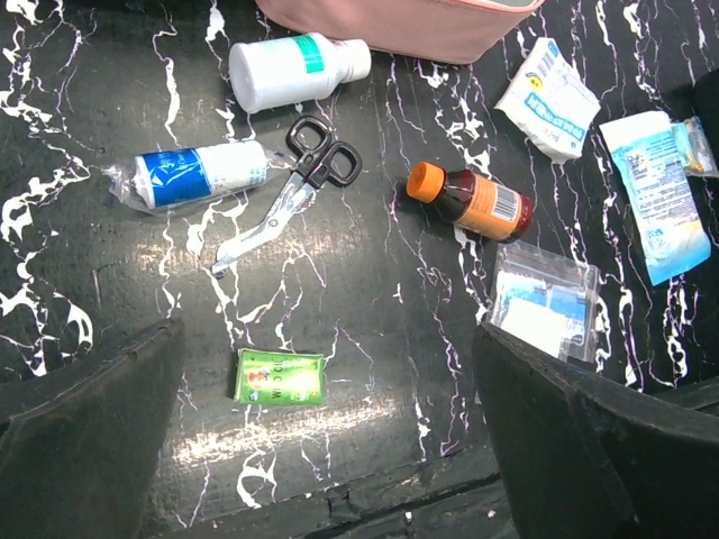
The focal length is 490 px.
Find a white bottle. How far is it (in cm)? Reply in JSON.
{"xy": [288, 70], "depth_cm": 32.5}
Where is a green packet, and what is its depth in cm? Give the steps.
Position in the image: (278, 375)
Endpoints: (237, 375), (323, 378)
Size in pixels = √((323 - 237)² + (378 - 375)²) = 86 px
Real size ≈ 5.8 cm
Depth = focal length · real size / size in pixels = 490 · 5.8 / 86 = 33.0 cm
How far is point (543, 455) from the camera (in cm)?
10.1
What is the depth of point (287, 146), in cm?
36.6
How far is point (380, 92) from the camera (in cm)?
40.4
